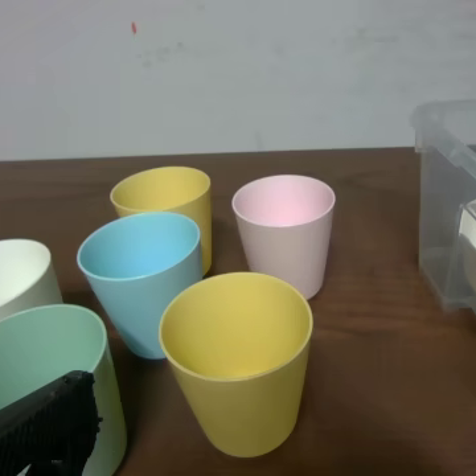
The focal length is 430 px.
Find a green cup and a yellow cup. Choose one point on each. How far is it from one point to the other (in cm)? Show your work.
Green cup: at (46, 343), depth ≈ 23.3 cm
Yellow cup: at (238, 319), depth ≈ 25.3 cm
Difference across the image ≈ 10.3 cm
Depth difference = 25.3 - 23.3 = 2.0 cm
Total distance = √(difference across the image² + depth difference²) = √(10.3² + 2.0²) = 10.5 cm
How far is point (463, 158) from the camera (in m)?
0.26
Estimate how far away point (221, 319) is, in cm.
24.9
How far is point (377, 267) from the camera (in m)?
0.38
